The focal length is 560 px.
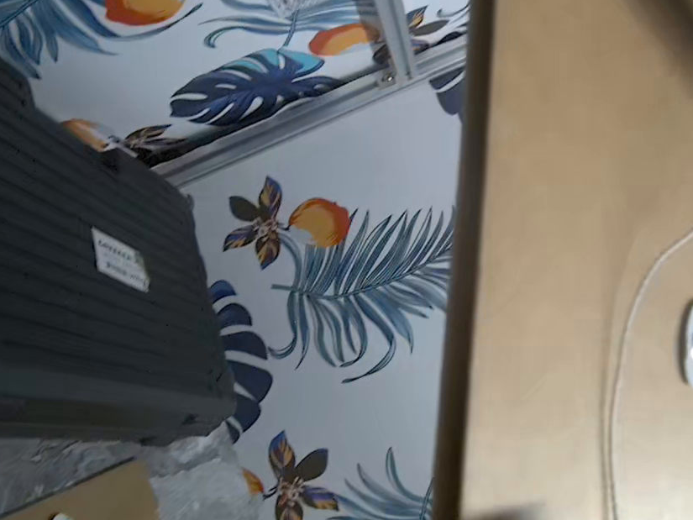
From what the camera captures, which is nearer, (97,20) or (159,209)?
(97,20)

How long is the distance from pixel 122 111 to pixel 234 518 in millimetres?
482

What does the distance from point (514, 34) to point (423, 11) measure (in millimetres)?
699

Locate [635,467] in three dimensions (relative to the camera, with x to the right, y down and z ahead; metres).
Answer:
(0.070, 0.047, 0.125)

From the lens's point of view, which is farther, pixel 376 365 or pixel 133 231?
pixel 376 365

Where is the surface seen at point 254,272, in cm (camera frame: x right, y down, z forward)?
(-12.6, 1.7, 90.6)

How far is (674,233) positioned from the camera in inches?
5.44

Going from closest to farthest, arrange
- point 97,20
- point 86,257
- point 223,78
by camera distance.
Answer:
point 86,257
point 97,20
point 223,78

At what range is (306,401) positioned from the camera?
87.0 centimetres

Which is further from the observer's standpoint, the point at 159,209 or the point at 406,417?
the point at 406,417

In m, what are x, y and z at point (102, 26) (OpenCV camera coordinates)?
(-0.219, -0.207, 0.604)

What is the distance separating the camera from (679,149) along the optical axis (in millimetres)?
140

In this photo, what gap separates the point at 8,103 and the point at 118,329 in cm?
18.4

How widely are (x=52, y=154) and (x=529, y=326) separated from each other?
527 mm

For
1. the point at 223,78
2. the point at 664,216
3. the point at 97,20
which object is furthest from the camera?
the point at 223,78

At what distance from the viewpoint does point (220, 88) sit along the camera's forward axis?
784mm

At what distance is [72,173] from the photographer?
560 mm

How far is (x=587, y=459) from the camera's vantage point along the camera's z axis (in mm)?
112

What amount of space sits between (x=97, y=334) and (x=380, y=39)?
1.643 ft

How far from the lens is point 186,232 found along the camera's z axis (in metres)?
0.73

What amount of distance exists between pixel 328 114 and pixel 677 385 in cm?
78.2

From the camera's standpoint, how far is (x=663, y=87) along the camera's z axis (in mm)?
134

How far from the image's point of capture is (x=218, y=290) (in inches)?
36.20
